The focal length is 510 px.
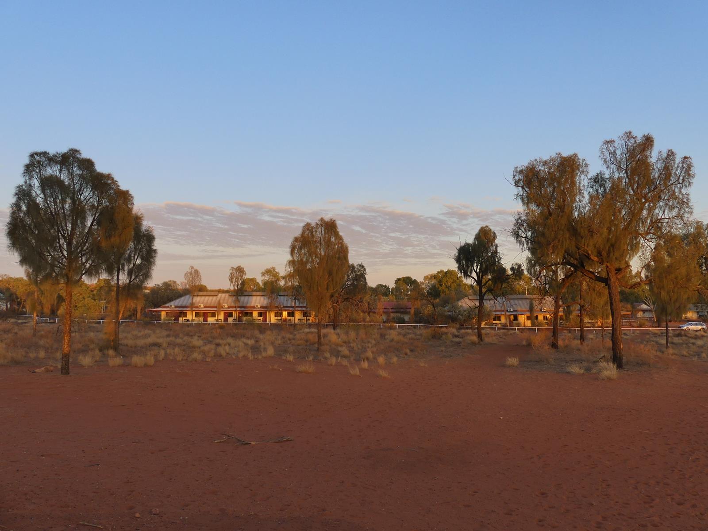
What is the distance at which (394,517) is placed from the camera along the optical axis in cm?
597

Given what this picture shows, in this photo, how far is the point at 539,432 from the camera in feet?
35.1

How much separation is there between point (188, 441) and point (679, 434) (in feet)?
31.8

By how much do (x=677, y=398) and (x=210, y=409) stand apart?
12700 mm

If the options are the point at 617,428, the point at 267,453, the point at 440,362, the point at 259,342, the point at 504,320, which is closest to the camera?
the point at 267,453

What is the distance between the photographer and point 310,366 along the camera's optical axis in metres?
20.7

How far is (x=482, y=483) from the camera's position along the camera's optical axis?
24.1 ft

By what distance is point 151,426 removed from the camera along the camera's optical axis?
10250mm

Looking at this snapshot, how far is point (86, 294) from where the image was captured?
2312 inches

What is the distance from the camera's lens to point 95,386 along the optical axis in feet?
48.8

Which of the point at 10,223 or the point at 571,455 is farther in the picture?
the point at 10,223

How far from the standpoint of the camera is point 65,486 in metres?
6.45

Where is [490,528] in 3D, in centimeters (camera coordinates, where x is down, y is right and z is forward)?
(298, 155, 576)

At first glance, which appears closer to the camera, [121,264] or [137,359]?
[137,359]

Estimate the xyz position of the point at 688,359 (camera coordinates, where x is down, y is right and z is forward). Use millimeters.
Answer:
(4501, 15949, 24203)

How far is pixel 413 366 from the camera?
22.7m

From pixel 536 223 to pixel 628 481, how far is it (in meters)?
14.7

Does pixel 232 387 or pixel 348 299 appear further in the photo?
pixel 348 299

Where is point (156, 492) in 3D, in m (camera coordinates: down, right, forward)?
(2.88, -2.51, 6.46)

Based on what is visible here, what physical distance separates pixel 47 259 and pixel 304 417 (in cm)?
1053

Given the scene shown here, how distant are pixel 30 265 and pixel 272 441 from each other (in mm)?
11437

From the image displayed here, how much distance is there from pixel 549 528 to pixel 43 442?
26.1 feet

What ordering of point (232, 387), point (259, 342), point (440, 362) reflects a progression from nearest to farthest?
1. point (232, 387)
2. point (440, 362)
3. point (259, 342)
